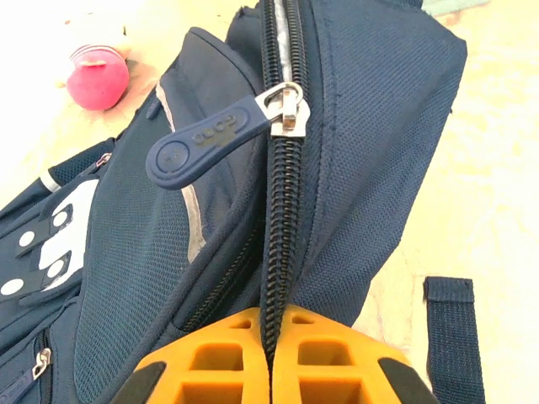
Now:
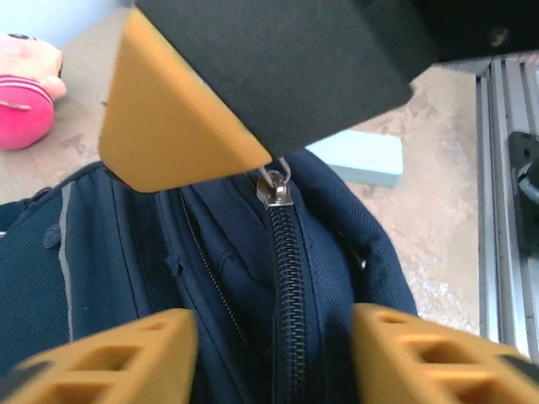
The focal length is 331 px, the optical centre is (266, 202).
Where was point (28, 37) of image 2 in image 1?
[93, 12]
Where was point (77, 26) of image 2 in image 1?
[134, 5]
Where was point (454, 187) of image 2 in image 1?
out of view
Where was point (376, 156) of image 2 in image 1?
out of view
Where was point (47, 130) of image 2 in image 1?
[126, 86]
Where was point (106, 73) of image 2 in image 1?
[164, 28]
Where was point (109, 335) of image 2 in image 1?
on the gripper
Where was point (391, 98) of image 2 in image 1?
moved
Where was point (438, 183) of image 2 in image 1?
out of view
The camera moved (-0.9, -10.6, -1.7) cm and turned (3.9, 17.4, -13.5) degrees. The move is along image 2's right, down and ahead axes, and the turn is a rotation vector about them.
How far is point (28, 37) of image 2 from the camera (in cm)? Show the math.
Same point in image 1: (93, 12)
Lens distortion: small
Without the rotation = (93, 12) rotated by (-3.9, -17.4, 13.5) degrees = (11, -49)
Parallax in y = -49 - 37 = -86 px
Pixels from centre = -49 - 202 = -251 px
Depth = (focal length * move down - pixels from centre * move ahead) / parallax = (331 * (-10.6) - (-251) * (-1.7)) / (-86) = (-3508.6 - 426.7) / (-86) = -3935.3 / (-86) = 45.8 cm
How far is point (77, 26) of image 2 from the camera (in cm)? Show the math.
Same point in image 1: (134, 5)
Lens distortion: small
Without the rotation = (134, 5) rotated by (-3.9, -17.4, 13.5) degrees = (66, -35)
Parallax in y = -35 - 26 = -61 px
Pixels from centre = -35 - 202 = -237 px
Depth = (focal length * move down - pixels from centre * move ahead) / parallax = (331 * (-10.6) - (-237) * (-1.7)) / (-61) = (-3508.6 - 402.9) / (-61) = -3911.5 / (-61) = 64.1 cm
